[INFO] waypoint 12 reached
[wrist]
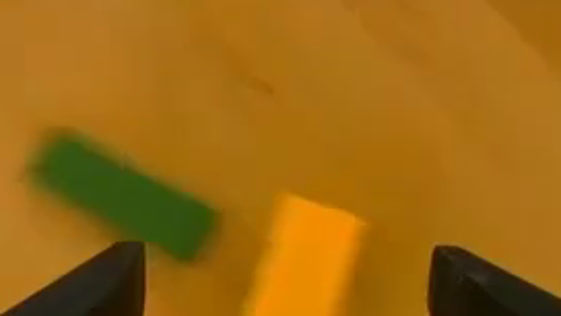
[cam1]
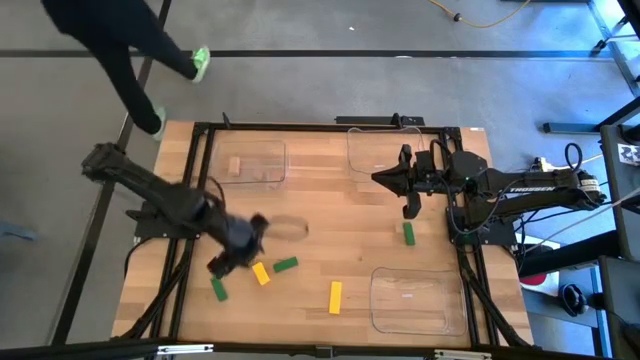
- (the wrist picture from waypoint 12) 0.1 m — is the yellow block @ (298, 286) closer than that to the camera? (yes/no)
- No
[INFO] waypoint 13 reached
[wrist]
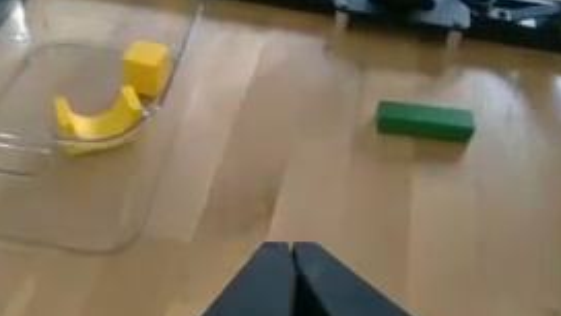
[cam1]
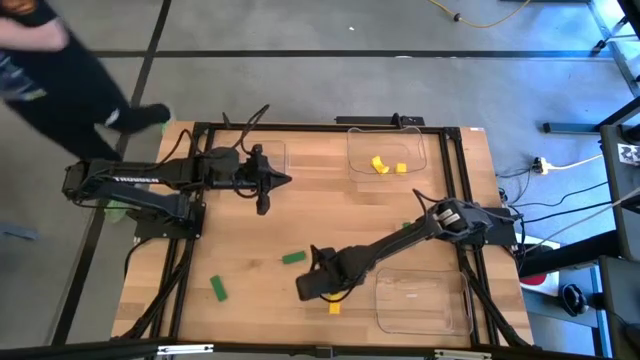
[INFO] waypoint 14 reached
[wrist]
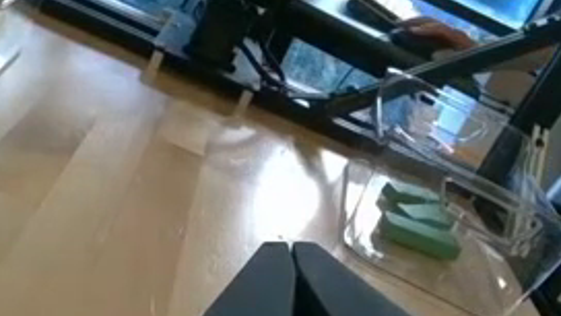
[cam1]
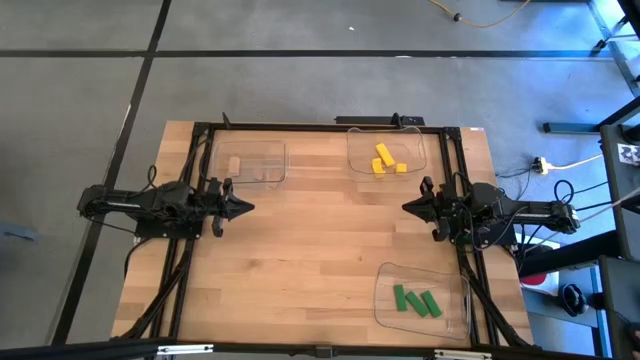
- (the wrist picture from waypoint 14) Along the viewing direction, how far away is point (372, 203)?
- 0.664 m
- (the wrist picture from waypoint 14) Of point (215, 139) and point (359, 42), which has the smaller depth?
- Point (215, 139)
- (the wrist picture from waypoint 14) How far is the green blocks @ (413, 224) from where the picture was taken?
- 0.647 m
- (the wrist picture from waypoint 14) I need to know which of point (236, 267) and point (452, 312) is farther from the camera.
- Point (452, 312)
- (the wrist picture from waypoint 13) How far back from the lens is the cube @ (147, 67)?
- 0.533 m
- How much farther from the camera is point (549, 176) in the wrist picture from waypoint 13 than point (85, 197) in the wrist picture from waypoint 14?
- 0.090 m
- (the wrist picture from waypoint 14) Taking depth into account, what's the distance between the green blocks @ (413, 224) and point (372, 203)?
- 0.044 m
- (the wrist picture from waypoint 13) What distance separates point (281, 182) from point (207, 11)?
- 0.247 m
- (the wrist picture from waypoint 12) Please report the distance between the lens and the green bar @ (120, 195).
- 0.283 m
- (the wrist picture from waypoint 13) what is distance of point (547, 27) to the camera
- 0.655 m
